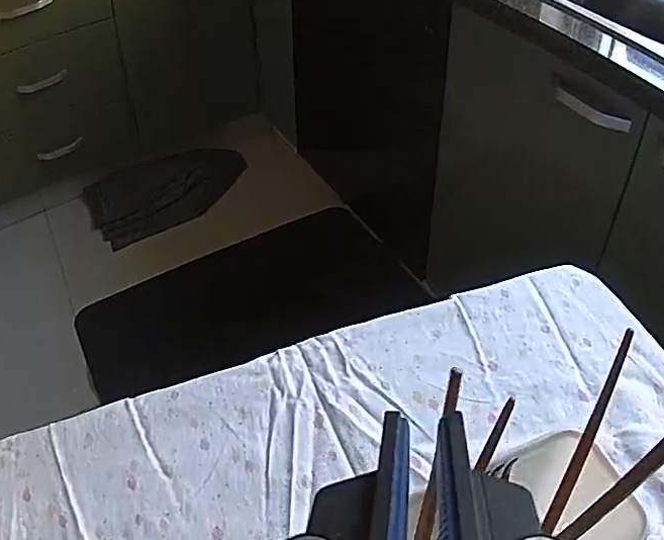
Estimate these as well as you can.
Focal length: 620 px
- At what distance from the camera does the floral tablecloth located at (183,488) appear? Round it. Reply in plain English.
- Around 0.4 metres.
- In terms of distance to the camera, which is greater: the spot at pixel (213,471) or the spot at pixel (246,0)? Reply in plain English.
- The spot at pixel (246,0) is the farther one.
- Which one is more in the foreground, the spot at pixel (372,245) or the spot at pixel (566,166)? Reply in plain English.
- Pretty sure it's the spot at pixel (566,166).
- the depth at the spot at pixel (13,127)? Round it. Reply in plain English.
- 1.5 metres, roughly.
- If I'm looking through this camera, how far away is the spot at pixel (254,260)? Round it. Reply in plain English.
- I'd estimate 1.6 metres.
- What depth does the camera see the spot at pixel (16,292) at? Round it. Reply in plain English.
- 1.5 metres, roughly.
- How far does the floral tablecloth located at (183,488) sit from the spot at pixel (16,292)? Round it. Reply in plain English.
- Somewhere around 1.4 metres.
